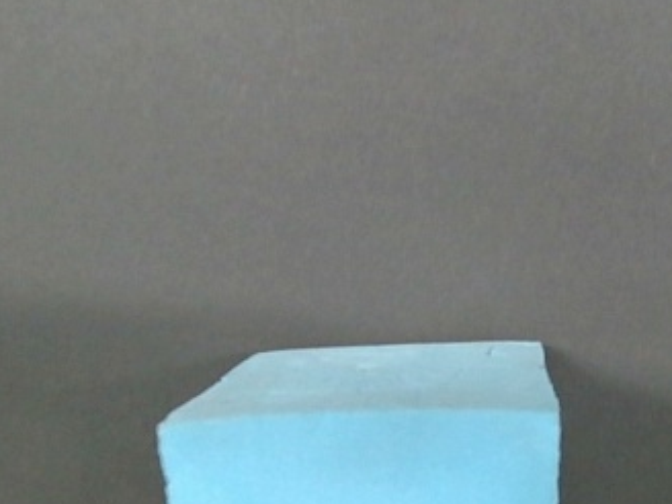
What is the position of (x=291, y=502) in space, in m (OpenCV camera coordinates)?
(-0.006, 0.038, 0.121)

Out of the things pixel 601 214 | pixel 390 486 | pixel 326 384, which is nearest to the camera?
pixel 390 486

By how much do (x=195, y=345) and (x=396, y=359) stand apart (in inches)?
2.07

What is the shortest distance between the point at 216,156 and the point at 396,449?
91mm

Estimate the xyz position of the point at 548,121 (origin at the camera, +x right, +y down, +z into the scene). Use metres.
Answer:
(0.046, -0.028, 0.170)

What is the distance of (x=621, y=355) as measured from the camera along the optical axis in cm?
17.1

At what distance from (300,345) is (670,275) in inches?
3.35

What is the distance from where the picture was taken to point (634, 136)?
0.545ft

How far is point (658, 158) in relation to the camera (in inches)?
6.52

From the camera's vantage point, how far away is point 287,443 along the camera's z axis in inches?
4.76

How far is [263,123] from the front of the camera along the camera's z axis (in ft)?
0.595

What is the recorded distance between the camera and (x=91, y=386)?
196 millimetres

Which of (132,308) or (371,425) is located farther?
(132,308)

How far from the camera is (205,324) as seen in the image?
18.9 cm

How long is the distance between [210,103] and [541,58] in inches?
2.91

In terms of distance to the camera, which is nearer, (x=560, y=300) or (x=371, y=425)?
(x=371, y=425)

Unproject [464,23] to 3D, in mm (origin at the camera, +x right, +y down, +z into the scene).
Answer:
(28, -49, 171)

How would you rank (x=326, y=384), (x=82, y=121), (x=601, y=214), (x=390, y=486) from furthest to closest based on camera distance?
(x=82, y=121) → (x=601, y=214) → (x=326, y=384) → (x=390, y=486)

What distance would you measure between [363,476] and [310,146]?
84 millimetres

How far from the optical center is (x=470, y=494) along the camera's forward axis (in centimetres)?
11.7

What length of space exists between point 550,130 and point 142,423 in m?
0.116

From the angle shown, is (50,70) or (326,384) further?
(50,70)

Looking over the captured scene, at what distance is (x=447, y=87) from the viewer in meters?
0.173
